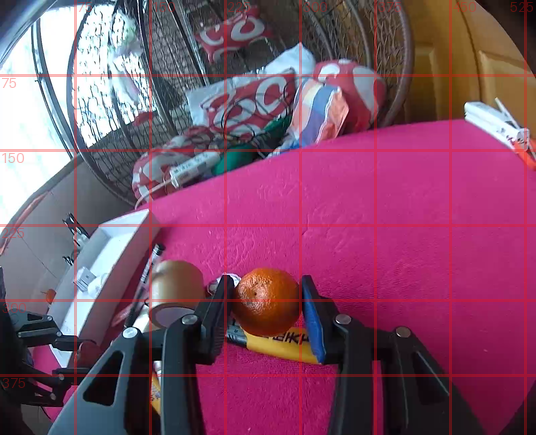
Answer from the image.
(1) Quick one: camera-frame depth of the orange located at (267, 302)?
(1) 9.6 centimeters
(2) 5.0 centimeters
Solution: 1
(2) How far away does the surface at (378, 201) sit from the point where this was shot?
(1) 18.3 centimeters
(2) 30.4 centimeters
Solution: 1
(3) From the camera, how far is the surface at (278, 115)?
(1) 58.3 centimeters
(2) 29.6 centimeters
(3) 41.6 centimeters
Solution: 1
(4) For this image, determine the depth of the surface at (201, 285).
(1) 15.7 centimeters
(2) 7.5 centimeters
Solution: 1
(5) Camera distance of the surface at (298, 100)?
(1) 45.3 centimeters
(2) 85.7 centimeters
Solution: 1
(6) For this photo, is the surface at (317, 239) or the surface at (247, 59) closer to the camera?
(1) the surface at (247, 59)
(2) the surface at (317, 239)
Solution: 2
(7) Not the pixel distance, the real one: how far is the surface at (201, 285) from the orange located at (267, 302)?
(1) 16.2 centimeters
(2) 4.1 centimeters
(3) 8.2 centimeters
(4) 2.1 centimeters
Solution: 3
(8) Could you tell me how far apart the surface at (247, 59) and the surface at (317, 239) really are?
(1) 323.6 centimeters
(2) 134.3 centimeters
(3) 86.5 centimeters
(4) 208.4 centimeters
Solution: 3
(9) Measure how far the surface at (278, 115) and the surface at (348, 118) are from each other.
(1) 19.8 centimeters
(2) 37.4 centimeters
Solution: 2
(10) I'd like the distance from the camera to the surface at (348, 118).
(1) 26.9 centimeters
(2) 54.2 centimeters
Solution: 1
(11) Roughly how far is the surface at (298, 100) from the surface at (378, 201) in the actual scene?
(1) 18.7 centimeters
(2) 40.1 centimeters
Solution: 2
